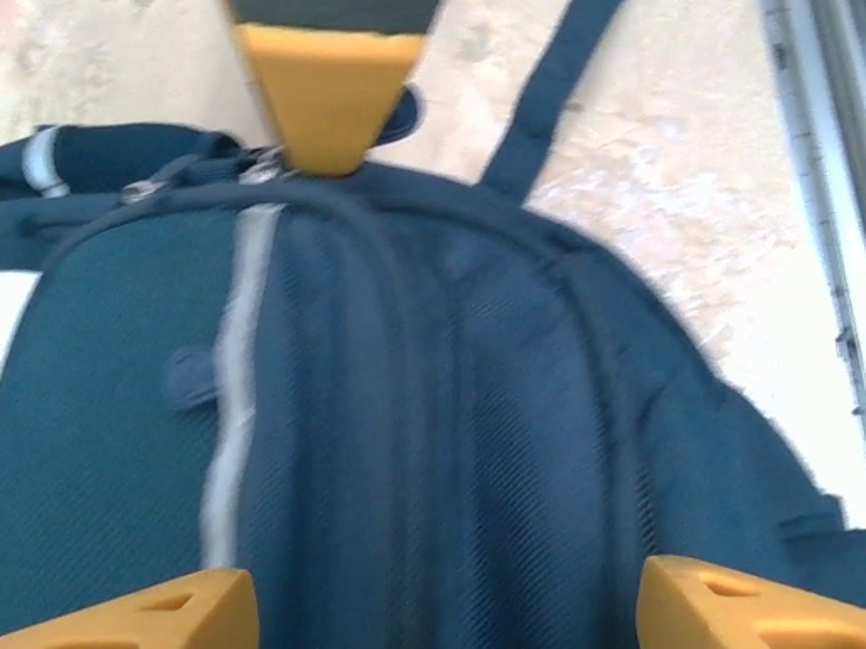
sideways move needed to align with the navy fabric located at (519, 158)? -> 1.3 inches to the right
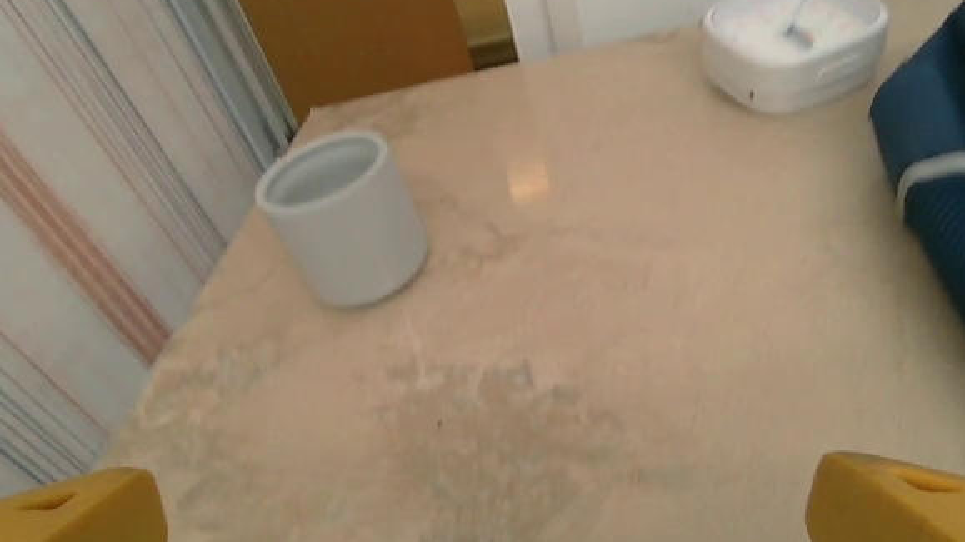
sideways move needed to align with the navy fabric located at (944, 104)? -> 8.0 inches to the right
